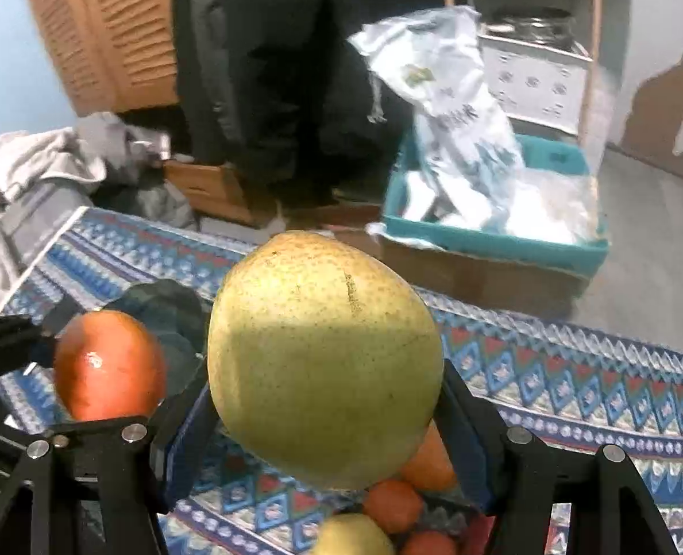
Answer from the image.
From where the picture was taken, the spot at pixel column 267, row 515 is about 26.1 cm away.
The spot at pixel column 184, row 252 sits 48.2 cm from the camera.
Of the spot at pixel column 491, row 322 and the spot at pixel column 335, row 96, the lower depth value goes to the spot at pixel column 491, row 322.
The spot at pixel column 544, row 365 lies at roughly 31.0 cm from the camera.
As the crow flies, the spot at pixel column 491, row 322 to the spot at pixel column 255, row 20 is 52.7 cm.
